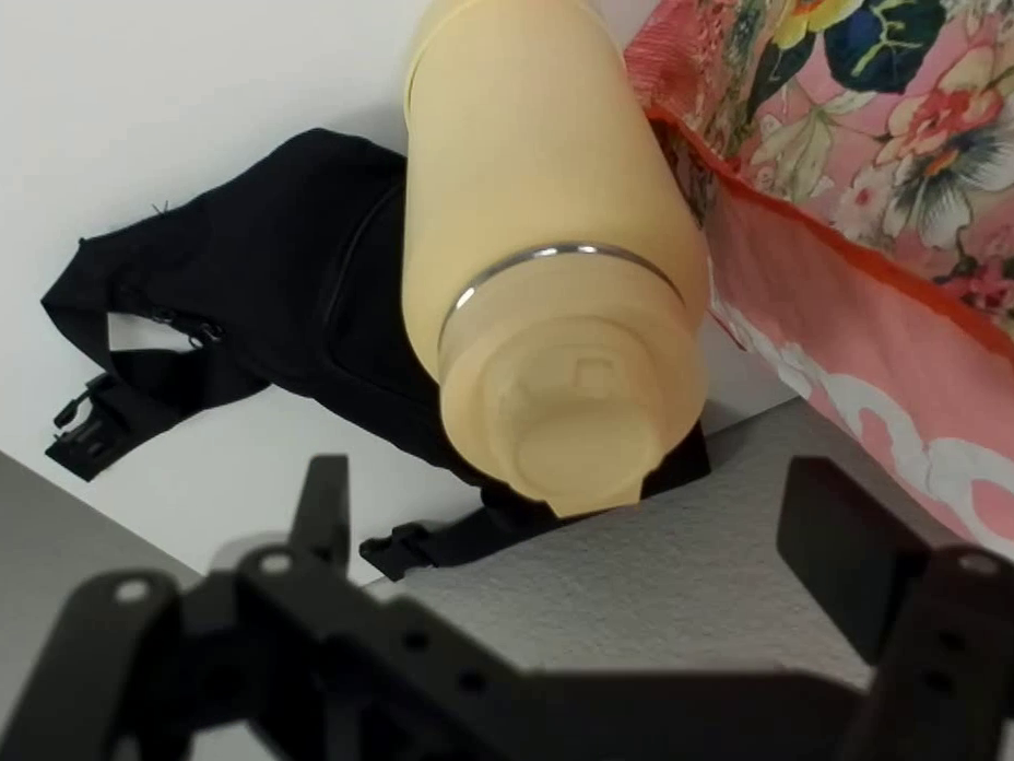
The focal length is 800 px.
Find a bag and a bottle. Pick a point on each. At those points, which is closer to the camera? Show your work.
Bag: pixel (262, 266), depth ≈ 39.4 cm
Bottle: pixel (554, 274), depth ≈ 19.7 cm
Depths: 19.7 < 39.4
Answer: bottle
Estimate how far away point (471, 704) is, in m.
0.08
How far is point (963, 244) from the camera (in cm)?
19.0
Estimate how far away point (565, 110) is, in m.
0.24
